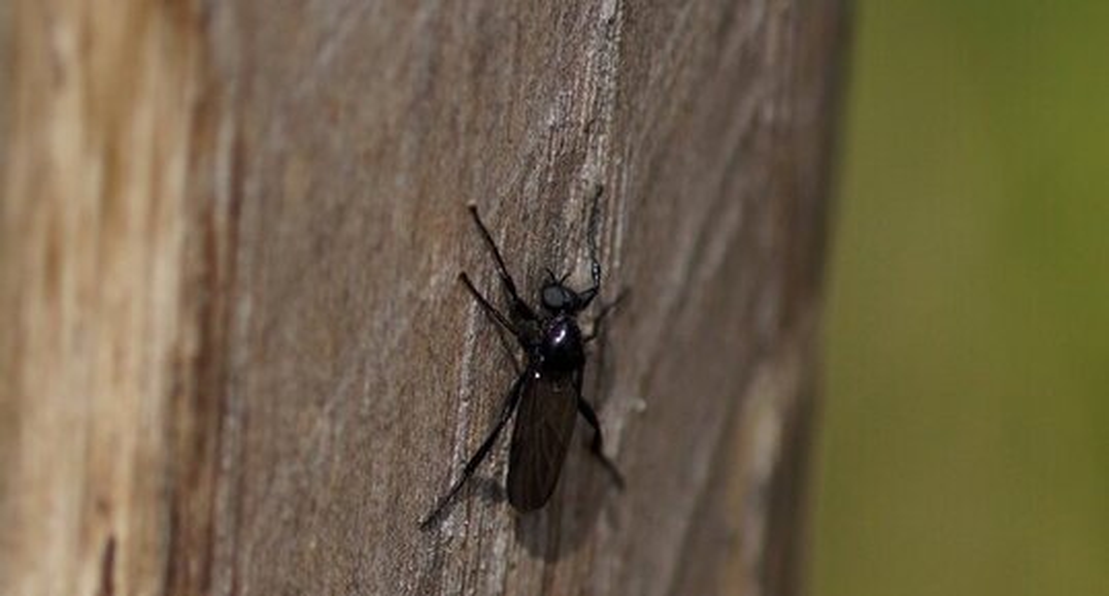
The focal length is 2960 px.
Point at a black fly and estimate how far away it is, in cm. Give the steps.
Position in the image: (541, 382)
Edges: (524, 510), (598, 188)
Span in the image = √((598 - 524)² + (510 - 188)²) = 330 px
Physical span ≈ 1.6 cm
Distance from the camera = focal length × physical span / span in the image = 2960 × 1.6 / 330 = 14.4 cm
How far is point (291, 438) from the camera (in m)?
0.11
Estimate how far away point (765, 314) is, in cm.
16.6
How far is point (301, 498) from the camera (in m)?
0.12
